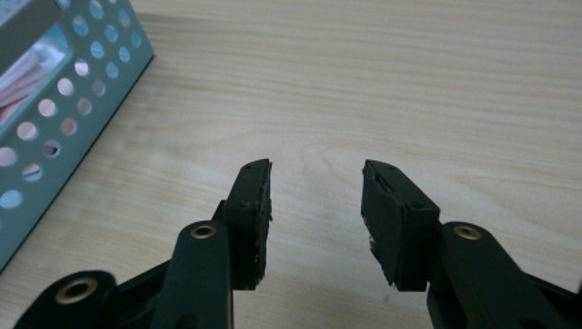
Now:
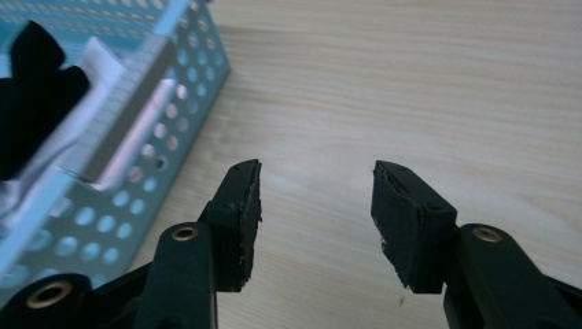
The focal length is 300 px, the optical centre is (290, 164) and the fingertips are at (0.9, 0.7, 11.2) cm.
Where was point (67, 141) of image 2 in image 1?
out of view
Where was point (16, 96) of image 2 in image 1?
out of view
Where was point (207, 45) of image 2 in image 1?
[119, 21]
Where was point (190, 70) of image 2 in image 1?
[93, 44]
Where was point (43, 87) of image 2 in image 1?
out of view
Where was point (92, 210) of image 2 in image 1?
out of view
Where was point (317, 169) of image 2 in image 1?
[242, 155]
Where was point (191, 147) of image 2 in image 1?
[100, 135]
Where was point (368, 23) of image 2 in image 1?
[302, 13]
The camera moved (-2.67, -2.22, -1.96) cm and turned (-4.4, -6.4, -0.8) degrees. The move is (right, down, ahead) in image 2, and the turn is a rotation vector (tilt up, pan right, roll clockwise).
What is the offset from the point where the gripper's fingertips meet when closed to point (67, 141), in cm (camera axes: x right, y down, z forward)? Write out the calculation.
Match in image 1: out of view, so can't triangulate
Depth ≈ 20.8 cm
Right of the camera = (x - centre x) · depth / focal length = (67 - 290) · 20.8 / 300 = -15.5 cm
Down from the camera = (y - centre y) · depth / focal length = (141 - 164) · 20.8 / 300 = -1.6 cm
Offset = (right, down, depth) - fingertips = (-15.5, -1.6, 20.8) - (0.9, 0.7, 11.2) = (-16.4, -2.3, 9.6) cm
Between the fingers? no
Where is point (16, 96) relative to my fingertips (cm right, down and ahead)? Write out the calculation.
Match in image 1: out of view, so can't triangulate
Depth ≈ 19.3 cm
Right of the camera ≈ -17.8 cm
Down from the camera ≈ -4.4 cm
Offset = (right, down, depth) - fingertips = (-17.8, -4.4, 19.3) - (0.9, 0.7, 11.2) = (-18.7, -5.1, 8.1) cm
Between the fingers? no
